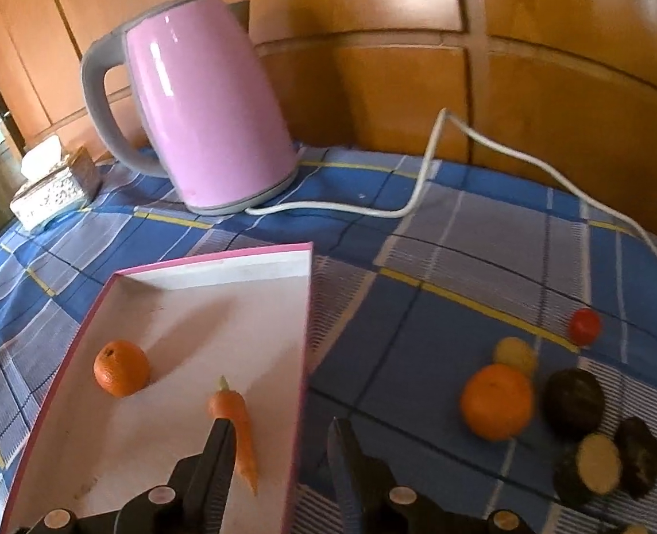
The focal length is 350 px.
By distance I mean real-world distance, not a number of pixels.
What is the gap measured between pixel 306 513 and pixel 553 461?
5.68 inches

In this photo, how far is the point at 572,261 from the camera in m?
0.262

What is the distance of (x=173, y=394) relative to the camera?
206 mm

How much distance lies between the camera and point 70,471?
0.164m

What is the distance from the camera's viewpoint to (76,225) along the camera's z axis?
0.497 metres

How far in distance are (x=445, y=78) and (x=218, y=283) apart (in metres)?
0.338

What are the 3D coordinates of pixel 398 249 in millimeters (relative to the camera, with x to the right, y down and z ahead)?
(58, -15, 289)

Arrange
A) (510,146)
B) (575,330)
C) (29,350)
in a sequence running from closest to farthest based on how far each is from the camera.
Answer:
(575,330), (29,350), (510,146)

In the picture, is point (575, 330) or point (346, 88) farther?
point (346, 88)

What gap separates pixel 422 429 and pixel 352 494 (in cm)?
12.2

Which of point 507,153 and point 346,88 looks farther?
point 346,88

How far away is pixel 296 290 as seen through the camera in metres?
0.262

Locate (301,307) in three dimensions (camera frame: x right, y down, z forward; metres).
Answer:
(-0.019, 0.029, 0.249)

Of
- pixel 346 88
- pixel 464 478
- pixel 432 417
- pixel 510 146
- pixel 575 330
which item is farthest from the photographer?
pixel 346 88

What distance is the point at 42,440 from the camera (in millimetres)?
165

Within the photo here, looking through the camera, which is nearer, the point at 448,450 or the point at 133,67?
the point at 448,450

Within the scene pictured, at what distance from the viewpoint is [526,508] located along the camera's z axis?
5.26 inches

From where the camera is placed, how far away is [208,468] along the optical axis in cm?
7.5

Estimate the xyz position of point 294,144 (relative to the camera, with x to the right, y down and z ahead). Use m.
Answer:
(-0.043, -0.177, 0.485)

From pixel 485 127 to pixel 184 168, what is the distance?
0.343 m

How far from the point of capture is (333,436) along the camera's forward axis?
9.8 centimetres

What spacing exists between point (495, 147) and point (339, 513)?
345 millimetres

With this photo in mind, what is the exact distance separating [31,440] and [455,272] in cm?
33.9
